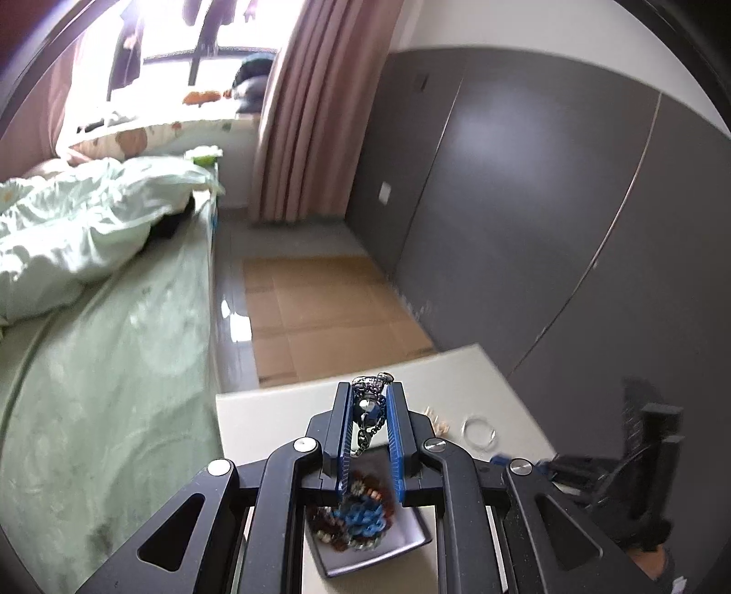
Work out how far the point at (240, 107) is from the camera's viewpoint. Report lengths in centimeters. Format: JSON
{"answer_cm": 106.0}
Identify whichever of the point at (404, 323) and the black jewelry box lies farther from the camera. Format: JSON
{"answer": "point at (404, 323)"}
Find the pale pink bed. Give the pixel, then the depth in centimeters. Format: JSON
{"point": null, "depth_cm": null}
